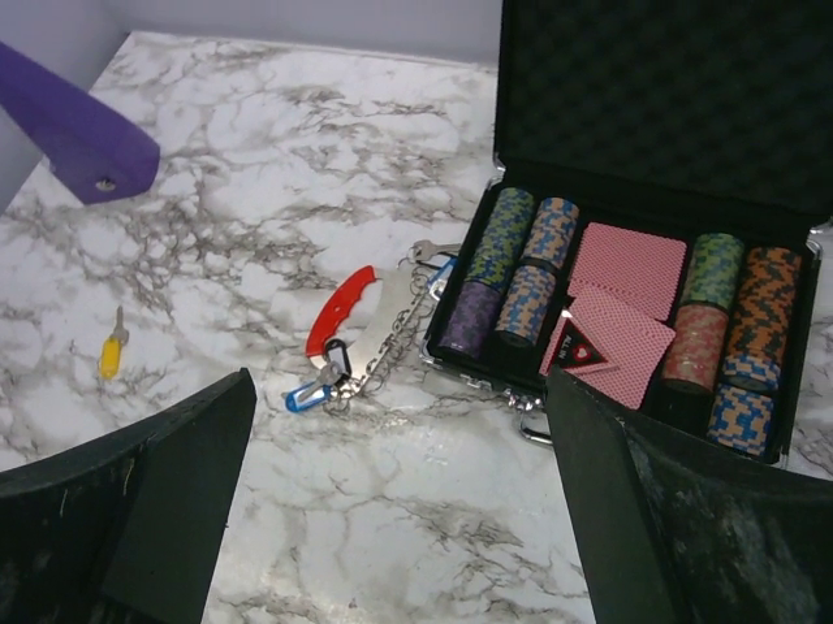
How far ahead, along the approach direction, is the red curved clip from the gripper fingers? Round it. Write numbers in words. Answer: twenty-eight centimetres
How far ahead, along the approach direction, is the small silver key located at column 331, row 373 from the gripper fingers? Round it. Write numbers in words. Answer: twenty-one centimetres
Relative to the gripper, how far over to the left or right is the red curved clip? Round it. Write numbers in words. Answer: seven centimetres left
